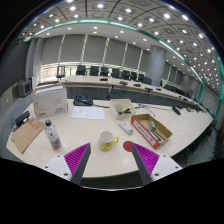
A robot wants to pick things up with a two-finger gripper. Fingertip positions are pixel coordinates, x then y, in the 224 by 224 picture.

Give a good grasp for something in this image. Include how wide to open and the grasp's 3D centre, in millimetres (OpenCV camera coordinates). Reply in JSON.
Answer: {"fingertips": [[43, 130], [54, 123]], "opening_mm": 77, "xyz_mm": [-294, 71, 320]}

